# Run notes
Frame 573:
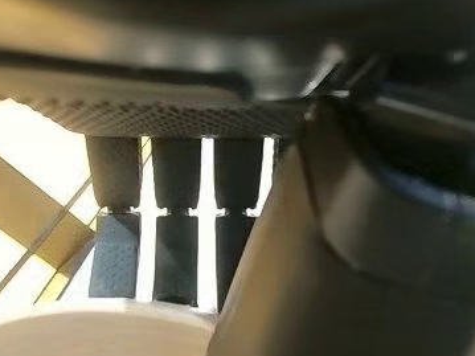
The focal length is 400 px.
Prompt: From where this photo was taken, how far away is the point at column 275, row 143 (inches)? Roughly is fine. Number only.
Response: 4

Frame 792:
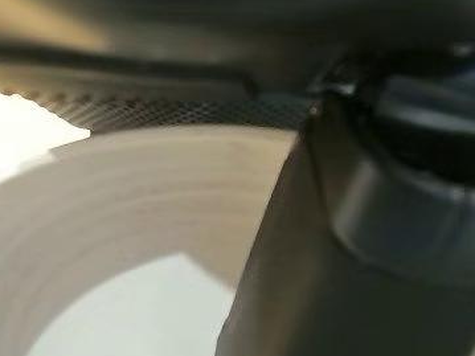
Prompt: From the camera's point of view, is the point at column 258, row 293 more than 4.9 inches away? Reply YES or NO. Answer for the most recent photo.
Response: NO

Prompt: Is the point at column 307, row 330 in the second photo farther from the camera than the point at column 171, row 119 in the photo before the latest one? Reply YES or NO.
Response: NO

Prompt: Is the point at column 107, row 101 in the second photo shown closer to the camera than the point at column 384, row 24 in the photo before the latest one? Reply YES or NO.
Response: NO

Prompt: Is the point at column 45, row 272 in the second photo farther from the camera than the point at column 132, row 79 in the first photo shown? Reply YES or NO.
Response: YES

